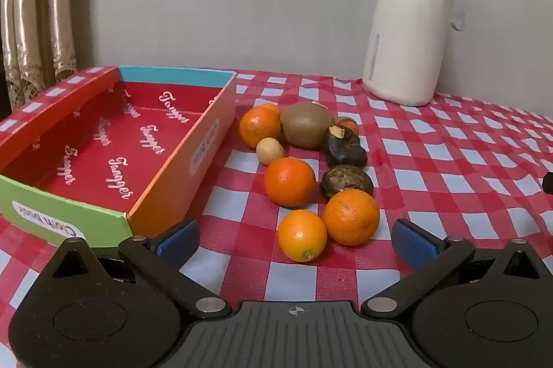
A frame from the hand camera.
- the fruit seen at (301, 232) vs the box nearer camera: the fruit
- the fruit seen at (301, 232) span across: 3 centimetres
